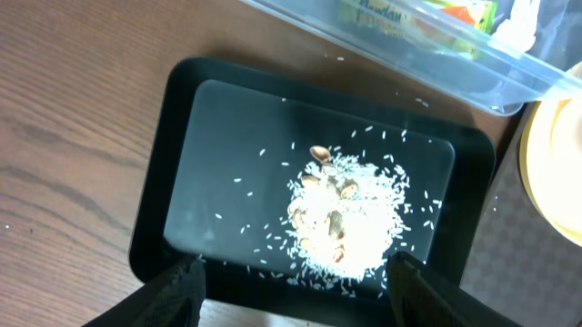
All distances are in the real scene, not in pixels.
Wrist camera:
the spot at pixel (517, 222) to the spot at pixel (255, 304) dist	26.2 cm
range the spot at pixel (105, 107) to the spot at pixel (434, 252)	33.2 cm
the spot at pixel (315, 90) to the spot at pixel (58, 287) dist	29.4 cm
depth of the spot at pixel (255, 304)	25.7 cm
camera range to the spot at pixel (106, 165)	26.5 cm
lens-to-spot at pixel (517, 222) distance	28.5 cm
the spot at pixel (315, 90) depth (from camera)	25.2 cm
